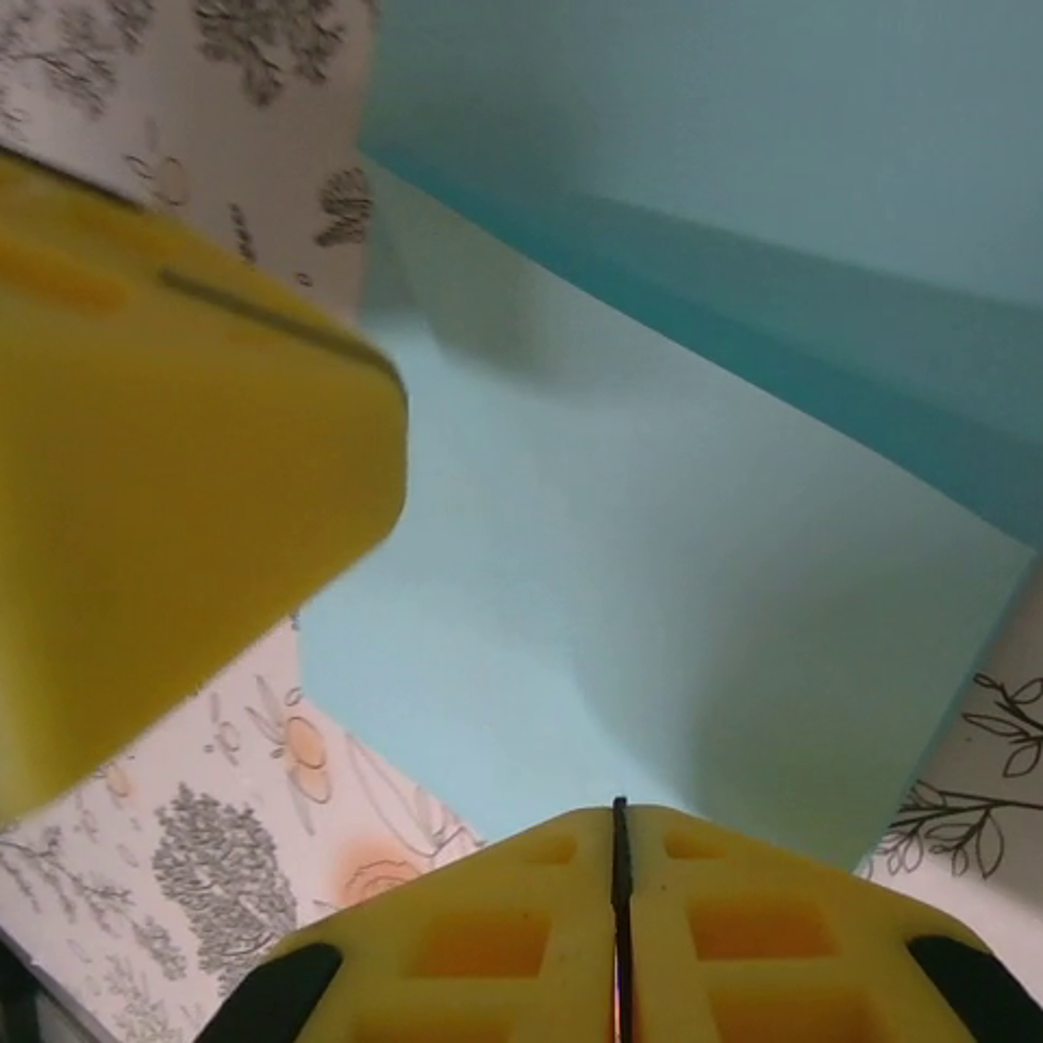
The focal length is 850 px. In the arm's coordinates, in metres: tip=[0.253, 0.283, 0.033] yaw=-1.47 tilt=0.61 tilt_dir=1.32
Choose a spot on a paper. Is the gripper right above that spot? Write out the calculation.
Paper: at (735, 587)
Where the gripper would land: (704, 762)
Gap right in the image ≈ 0.005 m
Gap up in the image ≈ 0.025 m
Image right, in the arm's axes = (cos(yaw), sin(yaw)) = (cos(-1.47), sin(-1.47)) = (0.101, -0.995)
Image up, in the arm's axes = (-sin(yaw), cos(yaw)) = (0.995, 0.101)
Move = gap right × image right + gap up × image up = 0.005 × (0.101, -0.995) + 0.025 × (0.995, 0.101) = (0.025, -0.002) m
Target = tip + move = (0.253, 0.283) + (0.025, -0.002) = (0.278, 0.281) m
Length of the move = √(0.025² + (-0.002)²) = 0.025 m
Lined up (within 0.02 m)? 0.025 ≥ 0.02, so no
